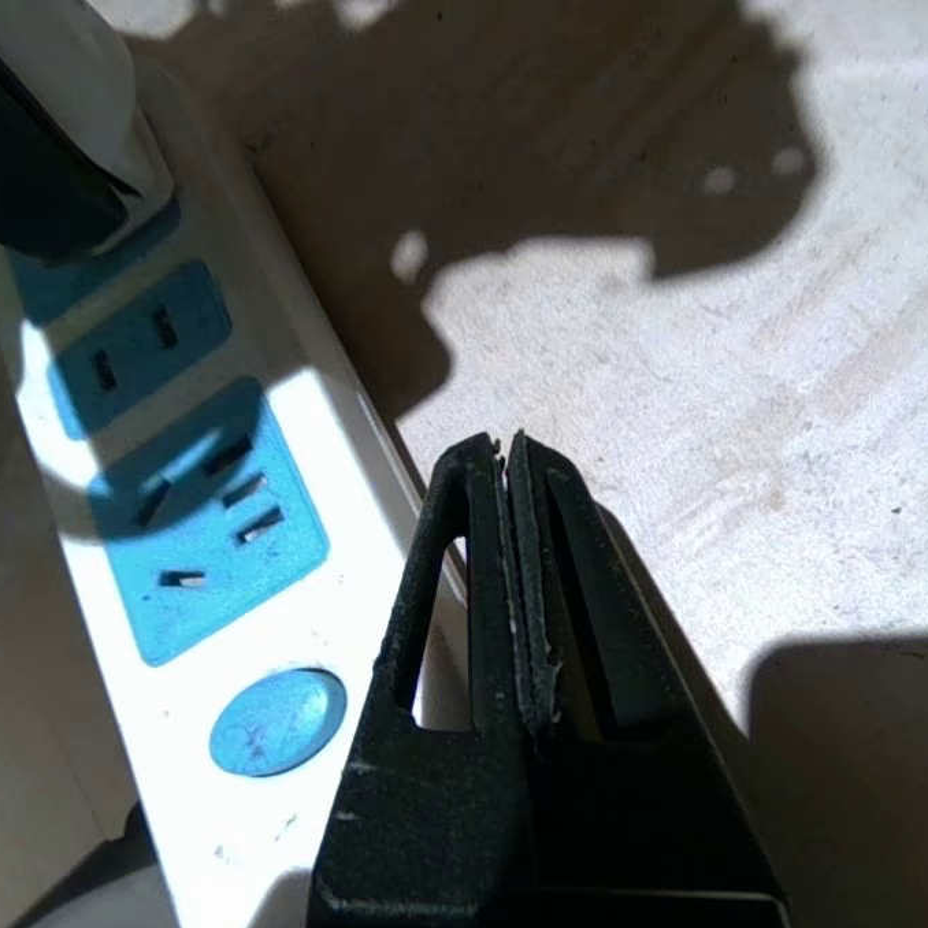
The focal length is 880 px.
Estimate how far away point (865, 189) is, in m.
0.14
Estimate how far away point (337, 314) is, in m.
0.17
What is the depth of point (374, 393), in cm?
16.8
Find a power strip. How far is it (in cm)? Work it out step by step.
Position in the image: (234, 504)
Opposite edges: (63, 548), (391, 445)
Span in pixels = √((391 - 63)² + (548 - 445)²) = 344 px
True span ≈ 5.7 cm
Distance from the camera = focal length × true span / span in pixels = 880 × 5.7 / 344 = 14.6 cm
